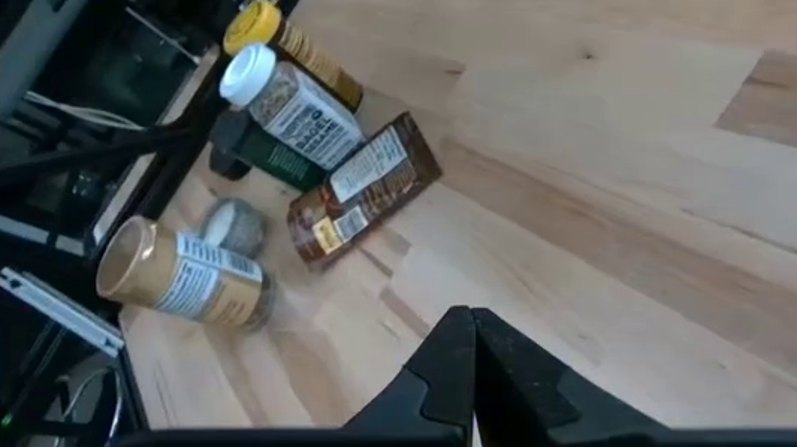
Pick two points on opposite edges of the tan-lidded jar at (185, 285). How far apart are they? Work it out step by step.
Physical size ≈ 5.4 cm
Edge pixels: (176, 314), (200, 240)
Apparent size = √((200 − 176)² + (314 − 240)²) = 78 px
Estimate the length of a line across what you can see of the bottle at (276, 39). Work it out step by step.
Physical size ≈ 9.2 cm
Edge pixels: (234, 20), (345, 72)
Apparent size = √((345 − 234)² + (72 − 20)²) = 123 px
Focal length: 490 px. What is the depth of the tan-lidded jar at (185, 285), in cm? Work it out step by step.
Depth = focal length × physical size / apparent size = 490 × 5.4 / 78 = 33.9 cm
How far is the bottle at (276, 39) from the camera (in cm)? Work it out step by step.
Depth = focal length × physical size / apparent size = 490 × 9.2 / 123 = 36.7 cm
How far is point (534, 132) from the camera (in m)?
0.294
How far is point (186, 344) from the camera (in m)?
0.446
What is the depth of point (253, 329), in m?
0.390
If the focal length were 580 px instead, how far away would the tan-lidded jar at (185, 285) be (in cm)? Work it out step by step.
Depth = focal length × physical size / apparent size = 580 × 5.4 / 78 = 40.2 cm
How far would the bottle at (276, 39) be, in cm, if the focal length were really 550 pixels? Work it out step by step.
Depth = focal length × physical size / apparent size = 550 × 9.2 / 123 = 41.1 cm
